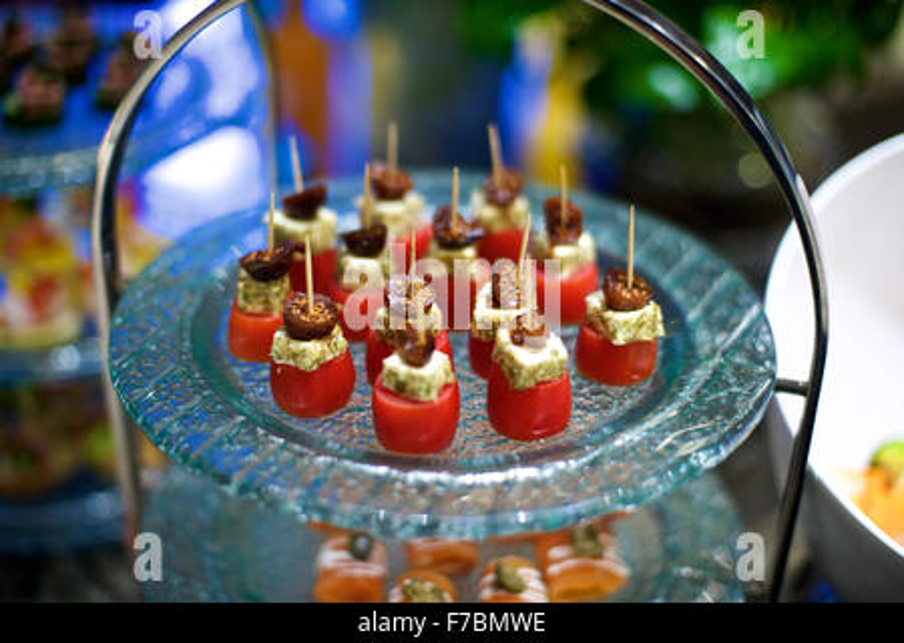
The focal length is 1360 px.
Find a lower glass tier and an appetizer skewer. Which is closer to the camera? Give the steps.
Lower glass tier: pixel (288, 545), depth ~ 67.0 cm
Appetizer skewer: pixel (310, 356), depth ~ 54.7 cm
Depths: 54.7 < 67.0
Answer: appetizer skewer
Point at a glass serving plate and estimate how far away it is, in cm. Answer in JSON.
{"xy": [479, 461], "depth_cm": 52.4}
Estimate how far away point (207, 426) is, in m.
0.530
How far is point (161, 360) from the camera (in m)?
0.566
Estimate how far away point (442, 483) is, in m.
0.507
